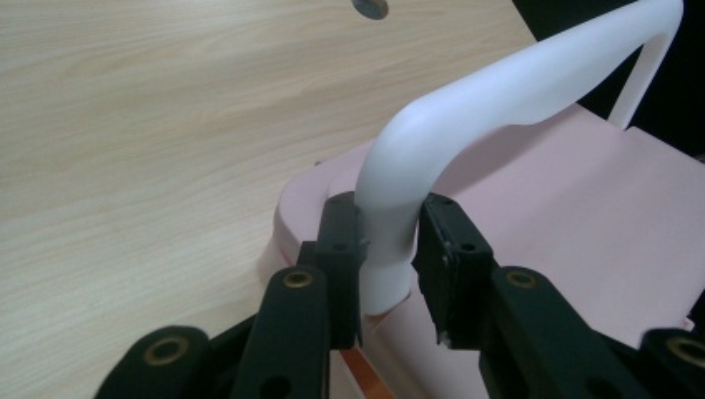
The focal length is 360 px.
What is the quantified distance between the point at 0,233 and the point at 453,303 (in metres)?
0.315

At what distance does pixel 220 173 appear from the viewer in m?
0.314

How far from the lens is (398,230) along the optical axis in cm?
11.1

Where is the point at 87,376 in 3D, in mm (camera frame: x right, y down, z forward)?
(-180, 120, 242)

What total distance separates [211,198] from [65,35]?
185 mm

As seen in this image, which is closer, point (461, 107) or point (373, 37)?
point (461, 107)

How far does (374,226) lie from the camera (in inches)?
4.28

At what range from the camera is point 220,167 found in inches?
12.41

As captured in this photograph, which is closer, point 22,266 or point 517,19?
point 22,266

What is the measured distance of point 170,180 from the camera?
0.298 metres

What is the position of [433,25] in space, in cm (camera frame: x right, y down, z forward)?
(10.3, -22.4, 46.2)

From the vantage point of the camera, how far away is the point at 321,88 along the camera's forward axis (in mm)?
375

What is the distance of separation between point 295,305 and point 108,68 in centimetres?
33.9

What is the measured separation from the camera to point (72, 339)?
0.245 metres

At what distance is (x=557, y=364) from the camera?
53 millimetres

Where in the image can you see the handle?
(499, 100)

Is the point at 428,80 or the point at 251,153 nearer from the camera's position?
the point at 251,153
